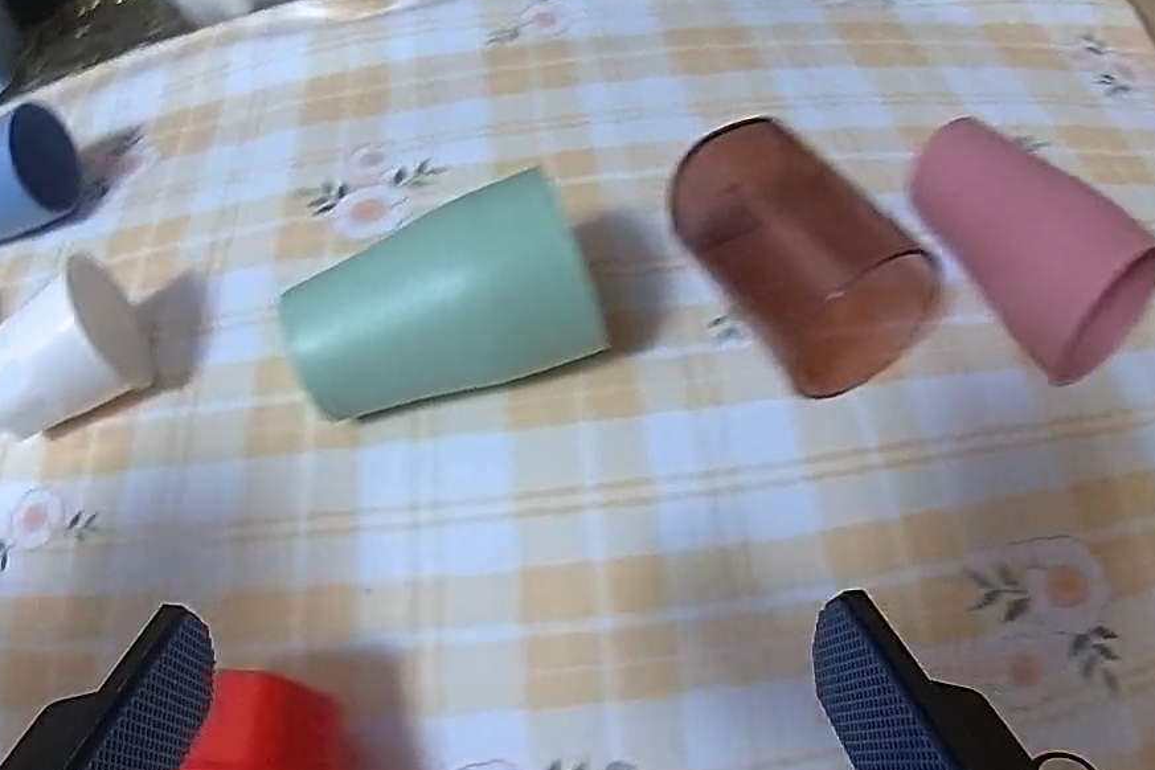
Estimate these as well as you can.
Prompt: Suppose the brown translucent cup at pixel column 823, row 275 and a cup placed at the exact middle of the image trade positions. Which way does the cup travel, right or left?
Response: right

Prompt: Would denying that the brown translucent cup at pixel column 823, row 275 is to the left of the pink cup at pixel column 1065, row 269 be a mistake?
Response: yes

Prompt: If the pink cup at pixel column 1065, row 269 tows the green cup at pixel column 478, row 293 behind it, which way is the pair heading in the image, right or left?
Response: right

